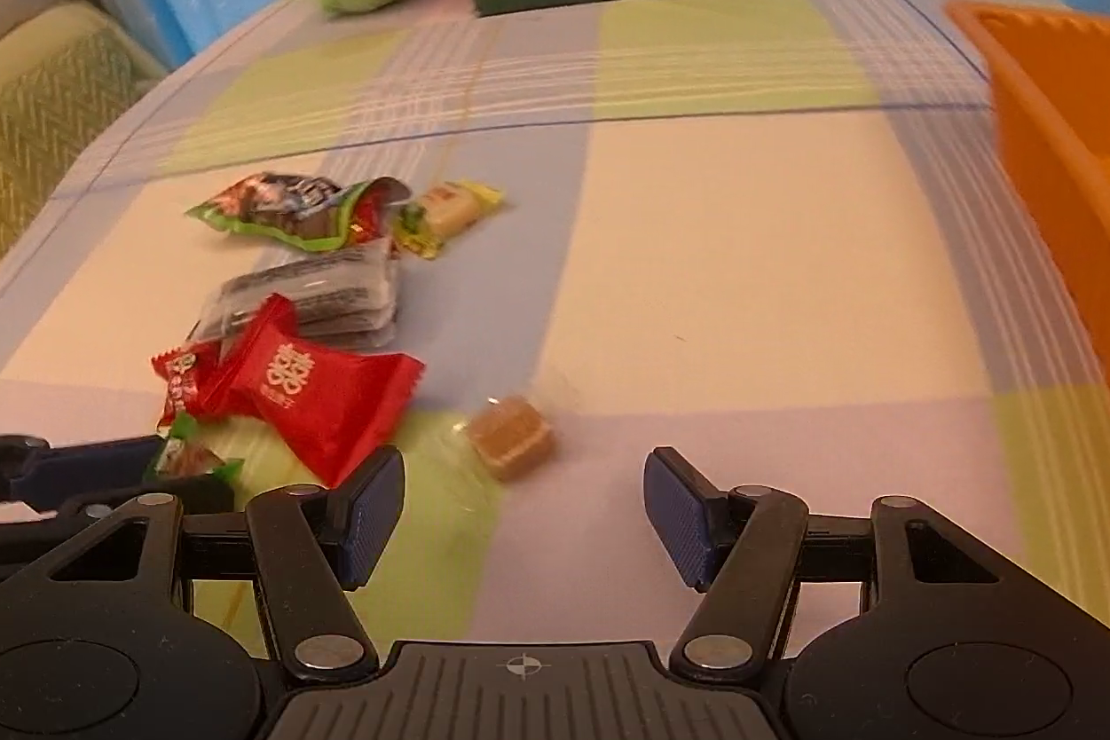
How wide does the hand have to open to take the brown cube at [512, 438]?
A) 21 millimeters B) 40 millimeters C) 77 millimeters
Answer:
A
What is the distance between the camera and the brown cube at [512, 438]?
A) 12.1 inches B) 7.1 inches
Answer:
B
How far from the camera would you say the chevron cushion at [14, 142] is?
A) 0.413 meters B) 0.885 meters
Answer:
B
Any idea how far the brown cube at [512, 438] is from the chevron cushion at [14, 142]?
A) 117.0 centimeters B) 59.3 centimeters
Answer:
A
